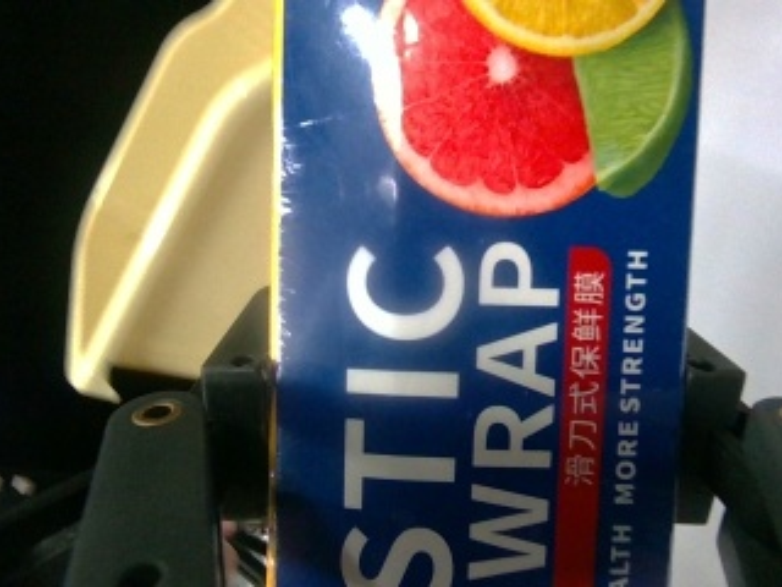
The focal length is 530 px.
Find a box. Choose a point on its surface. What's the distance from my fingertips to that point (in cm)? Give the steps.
Where the fingertips would meet: at (434, 324), depth ≈ 11.2 cm
Box: at (485, 165), depth ≈ 6.9 cm
Ahead = object depth - fingertip depth = 6.9 - 11.2 = -4.3 cm
Right of the fingertips ≈ 0.3 cm
Down from the fingertips ≈ -2.3 cm
Distance = sqrt(ahead^2 + right^2 + down^2) = sqrt((-4.3)^2 + 0.3^2 + (-2.3)^2) = 4.9 cm
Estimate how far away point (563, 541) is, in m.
0.071
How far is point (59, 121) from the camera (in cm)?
86.7
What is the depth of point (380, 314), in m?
0.071
